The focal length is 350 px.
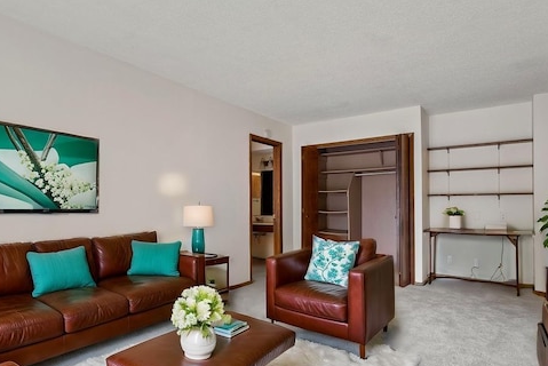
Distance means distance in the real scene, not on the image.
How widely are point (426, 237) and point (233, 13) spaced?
417 cm

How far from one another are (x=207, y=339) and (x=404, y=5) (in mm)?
2583

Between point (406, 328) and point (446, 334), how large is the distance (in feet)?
1.05

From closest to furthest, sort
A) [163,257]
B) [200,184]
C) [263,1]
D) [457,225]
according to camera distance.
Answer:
[263,1] → [163,257] → [200,184] → [457,225]

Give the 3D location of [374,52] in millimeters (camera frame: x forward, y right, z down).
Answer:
(3383, 914, -1200)

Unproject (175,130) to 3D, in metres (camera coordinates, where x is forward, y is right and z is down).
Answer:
(4.04, -1.17, -0.61)

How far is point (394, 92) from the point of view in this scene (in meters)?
4.53

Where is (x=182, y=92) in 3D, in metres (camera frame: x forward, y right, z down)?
(4.15, -1.11, -1.08)

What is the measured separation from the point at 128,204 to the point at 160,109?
1151 millimetres

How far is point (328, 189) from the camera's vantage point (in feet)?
21.4

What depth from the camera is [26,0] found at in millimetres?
2441

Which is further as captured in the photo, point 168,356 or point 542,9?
point 542,9

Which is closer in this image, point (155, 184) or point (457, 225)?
point (155, 184)

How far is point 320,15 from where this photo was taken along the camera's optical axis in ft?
8.95

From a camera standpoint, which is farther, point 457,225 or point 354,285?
point 457,225

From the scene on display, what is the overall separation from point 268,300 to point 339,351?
0.75 m

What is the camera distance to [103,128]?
10.8ft

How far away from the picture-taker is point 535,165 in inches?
187

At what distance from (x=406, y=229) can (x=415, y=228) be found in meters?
0.17

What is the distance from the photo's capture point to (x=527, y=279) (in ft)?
16.6

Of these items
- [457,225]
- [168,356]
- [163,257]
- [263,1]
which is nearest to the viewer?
[168,356]

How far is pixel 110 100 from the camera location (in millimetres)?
3379

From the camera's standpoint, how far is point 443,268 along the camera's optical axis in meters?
5.57
